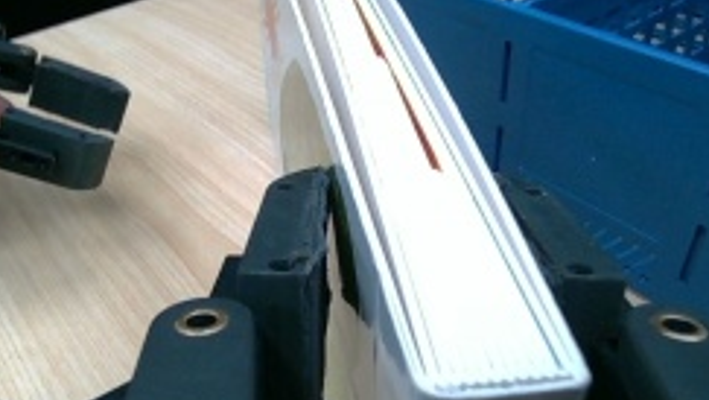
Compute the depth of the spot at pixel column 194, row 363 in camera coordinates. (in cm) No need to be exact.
6 cm
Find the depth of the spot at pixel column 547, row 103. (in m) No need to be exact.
0.23 m
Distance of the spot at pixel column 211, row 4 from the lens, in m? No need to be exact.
0.49 m
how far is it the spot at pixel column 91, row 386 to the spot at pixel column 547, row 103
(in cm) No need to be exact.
19 cm
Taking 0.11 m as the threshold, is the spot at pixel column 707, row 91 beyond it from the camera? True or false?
true
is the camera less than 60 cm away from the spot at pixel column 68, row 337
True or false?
true
